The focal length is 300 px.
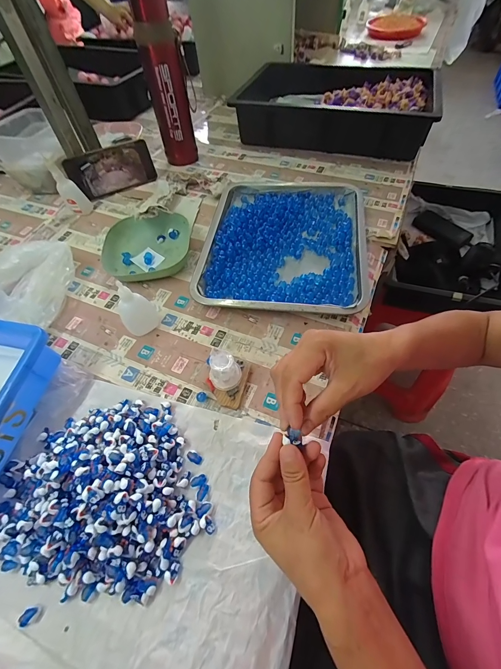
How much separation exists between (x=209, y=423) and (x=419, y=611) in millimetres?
301

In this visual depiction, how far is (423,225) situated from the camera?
85.5 cm

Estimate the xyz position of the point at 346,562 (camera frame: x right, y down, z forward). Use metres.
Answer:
(0.074, 0.174, 0.221)

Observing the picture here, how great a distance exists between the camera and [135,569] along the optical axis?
26.8 cm

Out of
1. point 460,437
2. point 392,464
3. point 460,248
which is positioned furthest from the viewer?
point 460,437

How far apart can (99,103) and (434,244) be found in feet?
3.21

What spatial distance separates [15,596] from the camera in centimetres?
27.6

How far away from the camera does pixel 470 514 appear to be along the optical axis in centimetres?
31.8

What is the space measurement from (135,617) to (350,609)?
192mm

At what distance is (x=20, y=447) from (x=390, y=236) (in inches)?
23.88

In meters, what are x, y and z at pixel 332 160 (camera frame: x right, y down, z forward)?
(0.184, -0.387, 0.672)

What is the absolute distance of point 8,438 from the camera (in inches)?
13.30

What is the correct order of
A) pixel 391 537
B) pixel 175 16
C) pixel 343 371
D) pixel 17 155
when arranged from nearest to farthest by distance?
1. pixel 343 371
2. pixel 391 537
3. pixel 17 155
4. pixel 175 16

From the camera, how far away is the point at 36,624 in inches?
10.46

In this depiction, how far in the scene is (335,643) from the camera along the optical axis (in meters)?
0.20

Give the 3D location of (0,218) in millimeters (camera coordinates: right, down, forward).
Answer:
(-505, -232, 624)

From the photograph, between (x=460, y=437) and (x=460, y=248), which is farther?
(x=460, y=437)

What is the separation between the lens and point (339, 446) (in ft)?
1.51

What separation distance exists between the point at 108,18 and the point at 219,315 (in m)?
1.32

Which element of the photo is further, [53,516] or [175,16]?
[175,16]

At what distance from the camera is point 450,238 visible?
81.5cm

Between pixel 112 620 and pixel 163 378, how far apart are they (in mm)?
237

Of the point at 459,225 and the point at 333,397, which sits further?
the point at 459,225
